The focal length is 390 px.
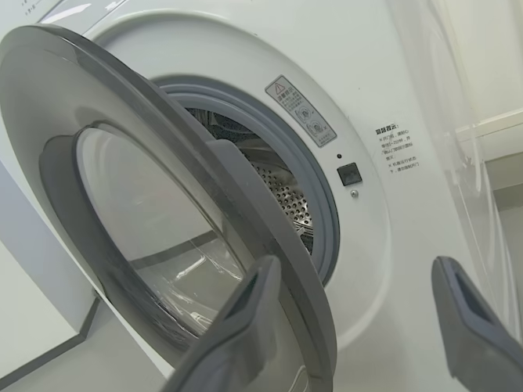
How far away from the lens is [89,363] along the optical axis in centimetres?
142.0

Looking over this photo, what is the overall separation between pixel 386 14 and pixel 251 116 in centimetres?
16.5

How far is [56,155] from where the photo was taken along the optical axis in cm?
47.2

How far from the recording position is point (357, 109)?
32.6 centimetres

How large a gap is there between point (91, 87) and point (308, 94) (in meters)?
0.174

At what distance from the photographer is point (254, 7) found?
332mm

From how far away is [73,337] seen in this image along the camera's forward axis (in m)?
1.602

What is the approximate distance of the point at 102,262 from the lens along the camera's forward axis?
569mm

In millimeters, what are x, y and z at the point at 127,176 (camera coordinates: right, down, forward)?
(-158, -22, 502)

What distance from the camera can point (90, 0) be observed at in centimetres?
42.1

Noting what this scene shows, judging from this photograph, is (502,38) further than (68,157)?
Yes

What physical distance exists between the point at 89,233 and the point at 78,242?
1.8 centimetres

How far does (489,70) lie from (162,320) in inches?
36.19

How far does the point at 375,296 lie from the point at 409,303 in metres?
0.042

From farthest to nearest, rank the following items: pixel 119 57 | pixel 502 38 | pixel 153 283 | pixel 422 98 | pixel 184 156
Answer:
pixel 502 38
pixel 153 283
pixel 119 57
pixel 422 98
pixel 184 156

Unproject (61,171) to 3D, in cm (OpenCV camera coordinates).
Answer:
(-22.9, -2.8, 49.9)

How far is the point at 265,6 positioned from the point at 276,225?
0.195m

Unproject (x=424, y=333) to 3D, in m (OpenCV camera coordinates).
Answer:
(0.180, 0.156, 0.400)

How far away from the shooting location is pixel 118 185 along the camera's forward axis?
0.518m

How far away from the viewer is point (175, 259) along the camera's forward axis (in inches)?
21.96

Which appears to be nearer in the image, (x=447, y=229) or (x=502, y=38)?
(x=447, y=229)

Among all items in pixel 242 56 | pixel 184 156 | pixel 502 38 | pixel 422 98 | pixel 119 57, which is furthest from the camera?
pixel 502 38

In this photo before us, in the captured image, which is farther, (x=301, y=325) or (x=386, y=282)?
(x=386, y=282)
